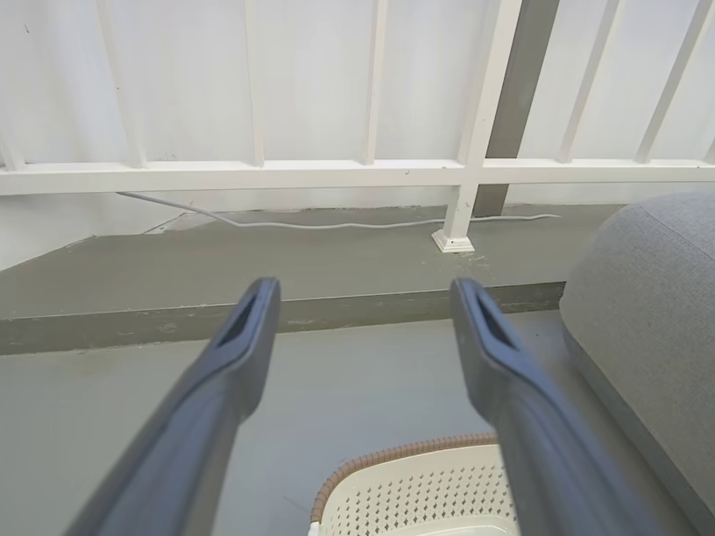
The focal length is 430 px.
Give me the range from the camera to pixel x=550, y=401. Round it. 7 cm.
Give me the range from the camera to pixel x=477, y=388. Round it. 9 cm.
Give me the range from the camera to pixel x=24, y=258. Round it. 76 cm.
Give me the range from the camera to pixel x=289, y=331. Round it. 76 cm.
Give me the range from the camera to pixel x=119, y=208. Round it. 85 cm.
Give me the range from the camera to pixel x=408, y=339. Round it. 78 cm.
